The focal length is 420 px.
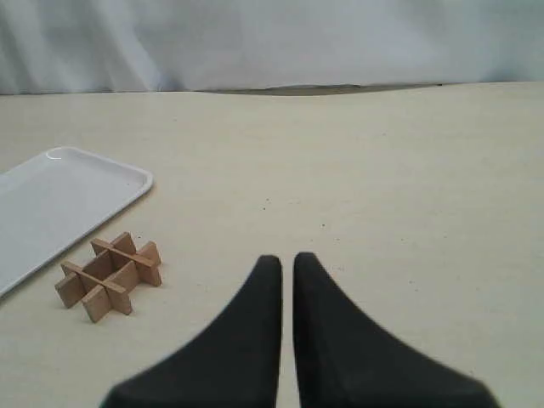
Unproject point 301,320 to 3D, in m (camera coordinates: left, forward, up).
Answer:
(-0.007, 0.094, -0.030)

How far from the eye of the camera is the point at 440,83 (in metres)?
0.641

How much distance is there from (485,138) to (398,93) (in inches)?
6.45

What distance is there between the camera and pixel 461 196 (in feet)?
1.385

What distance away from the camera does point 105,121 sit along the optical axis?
2.122 feet

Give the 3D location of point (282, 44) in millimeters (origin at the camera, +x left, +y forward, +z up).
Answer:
(-18, 633, 214)

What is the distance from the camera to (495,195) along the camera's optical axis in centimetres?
42.1

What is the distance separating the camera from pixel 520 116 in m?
0.548

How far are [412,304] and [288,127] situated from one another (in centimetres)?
32.0

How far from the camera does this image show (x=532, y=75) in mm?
620

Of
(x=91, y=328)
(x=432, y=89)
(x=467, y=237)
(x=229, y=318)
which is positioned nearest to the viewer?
(x=229, y=318)

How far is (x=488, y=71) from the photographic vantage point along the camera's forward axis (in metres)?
0.624

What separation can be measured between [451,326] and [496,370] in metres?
0.038

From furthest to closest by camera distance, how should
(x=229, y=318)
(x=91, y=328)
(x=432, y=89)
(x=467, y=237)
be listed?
1. (x=432, y=89)
2. (x=467, y=237)
3. (x=91, y=328)
4. (x=229, y=318)

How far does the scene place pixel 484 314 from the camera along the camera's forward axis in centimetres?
31.0

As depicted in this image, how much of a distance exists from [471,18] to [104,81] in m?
0.590

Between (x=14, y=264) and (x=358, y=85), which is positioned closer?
(x=14, y=264)

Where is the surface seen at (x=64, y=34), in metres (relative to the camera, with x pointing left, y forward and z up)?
(0.343, 0.702, 0.253)

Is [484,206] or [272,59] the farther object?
[272,59]

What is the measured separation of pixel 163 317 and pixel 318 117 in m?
0.366

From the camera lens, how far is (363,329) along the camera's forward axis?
0.250 ft

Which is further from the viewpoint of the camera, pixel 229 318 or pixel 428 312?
pixel 428 312

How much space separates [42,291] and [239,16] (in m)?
0.455
